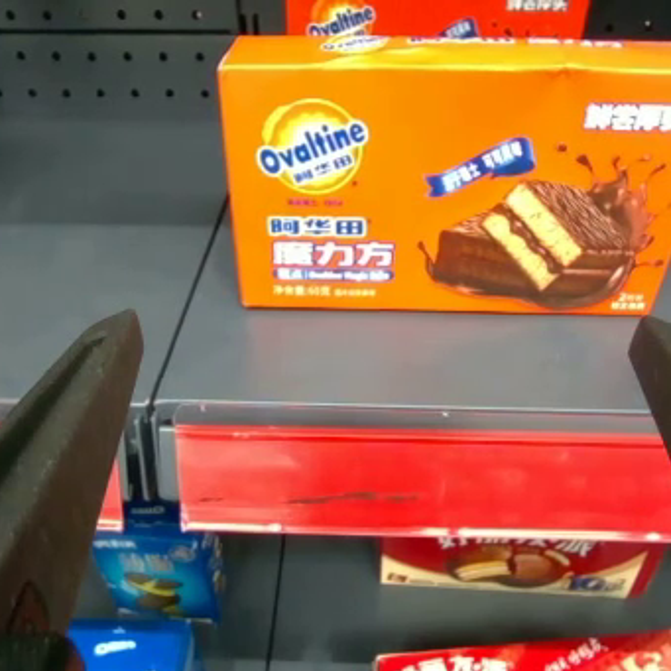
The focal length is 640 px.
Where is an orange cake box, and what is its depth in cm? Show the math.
Pixel: (463, 174)
Edge pixels: (472, 309), (477, 39)
Size in the image = sqrt((477 - 472)^2 + (309 - 39)^2) = 270 px
Real size ≈ 10.4 cm
Distance from the camera = focal length * real size / size in the image = 640 * 10.4 / 270 = 24.7 cm
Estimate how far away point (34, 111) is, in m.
0.472
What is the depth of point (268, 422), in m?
0.238
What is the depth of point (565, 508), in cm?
24.4
